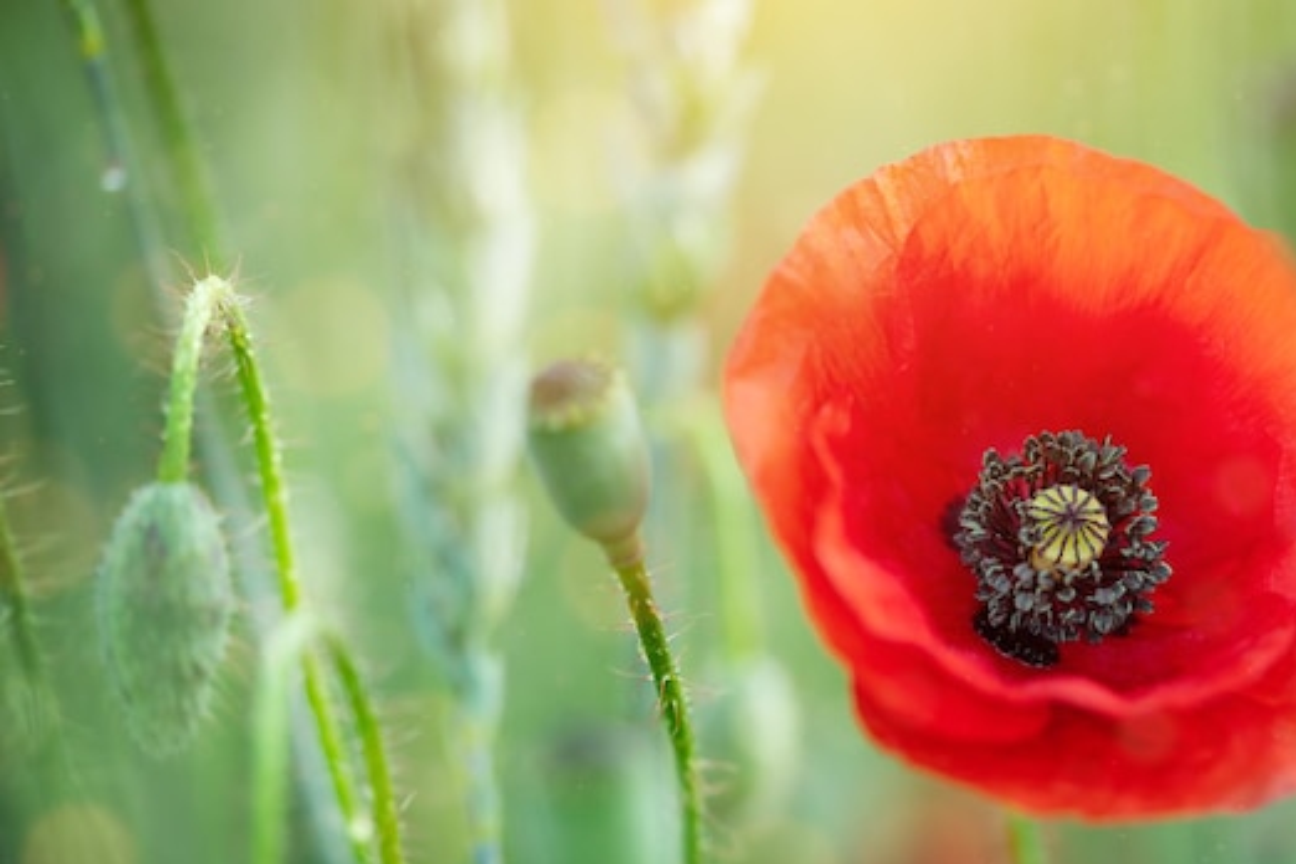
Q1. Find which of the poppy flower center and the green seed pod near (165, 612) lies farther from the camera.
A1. The poppy flower center is the more distant one.

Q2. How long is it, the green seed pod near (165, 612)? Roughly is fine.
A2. 21 millimetres.

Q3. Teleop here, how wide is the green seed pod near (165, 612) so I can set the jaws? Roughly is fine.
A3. I'd say 10 millimetres.

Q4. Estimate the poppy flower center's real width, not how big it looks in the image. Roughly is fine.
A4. roughly 20 millimetres

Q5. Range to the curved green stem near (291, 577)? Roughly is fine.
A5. Depth: 233 millimetres.

